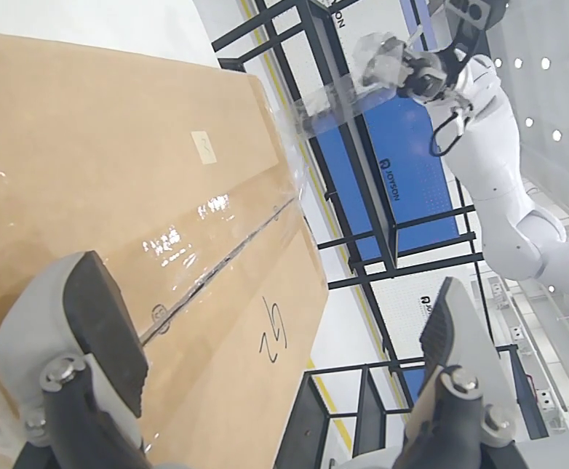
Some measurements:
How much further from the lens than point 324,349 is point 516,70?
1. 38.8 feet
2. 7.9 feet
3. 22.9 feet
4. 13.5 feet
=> 2.
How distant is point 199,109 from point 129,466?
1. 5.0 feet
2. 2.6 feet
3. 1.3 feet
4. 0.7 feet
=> 4.
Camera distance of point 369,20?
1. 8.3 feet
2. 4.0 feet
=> 1.
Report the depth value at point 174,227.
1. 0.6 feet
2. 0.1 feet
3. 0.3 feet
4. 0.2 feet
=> 1.
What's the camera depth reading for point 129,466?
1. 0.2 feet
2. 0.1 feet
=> 1.
